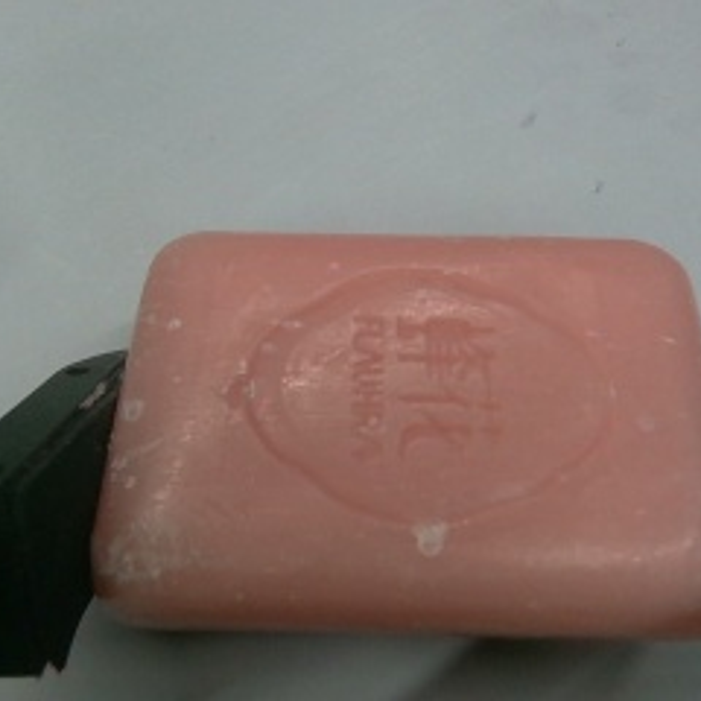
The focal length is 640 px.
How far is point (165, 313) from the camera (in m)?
0.079
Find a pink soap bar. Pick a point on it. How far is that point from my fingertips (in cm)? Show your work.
Where the fingertips would meet: pixel (393, 393), depth ≈ 11.4 cm
Pink soap bar: pixel (422, 454), depth ≈ 7.0 cm
Forward = object depth - fingertip depth = 7.0 - 11.4 = -4.4 cm
Right of the fingertips ≈ 0.0 cm
Down from the fingertips ≈ 0.4 cm
Distance = √(forward² + right² + down²) = √((-4.4)² + 0.0² + 0.4²) = 4.4 cm
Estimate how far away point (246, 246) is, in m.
0.084
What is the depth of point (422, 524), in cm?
6.7
